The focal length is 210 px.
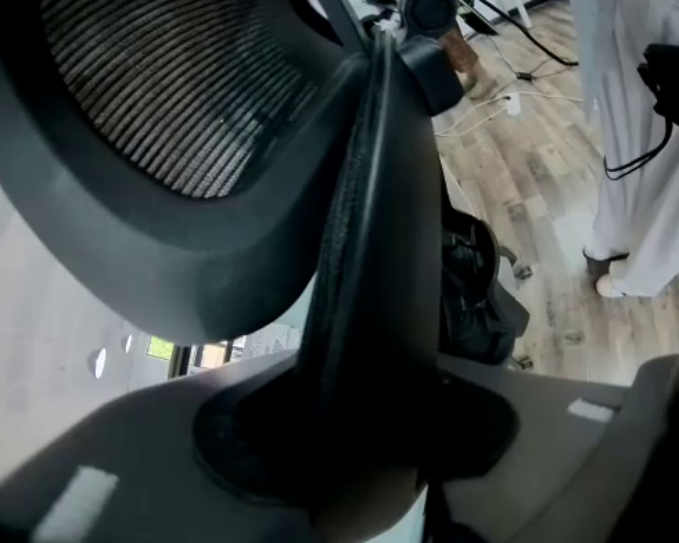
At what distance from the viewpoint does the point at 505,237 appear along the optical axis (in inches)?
32.85

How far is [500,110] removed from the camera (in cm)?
95.4

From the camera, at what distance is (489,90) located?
3.393 ft

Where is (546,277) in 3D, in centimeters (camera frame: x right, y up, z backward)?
(86.8, -5.3, -65.0)

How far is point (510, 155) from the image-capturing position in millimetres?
871

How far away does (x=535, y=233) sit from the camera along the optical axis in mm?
719

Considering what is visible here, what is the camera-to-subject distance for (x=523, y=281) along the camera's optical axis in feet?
2.387

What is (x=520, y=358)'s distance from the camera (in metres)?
0.659

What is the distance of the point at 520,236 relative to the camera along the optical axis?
0.775m

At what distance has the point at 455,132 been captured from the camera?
122.1 centimetres
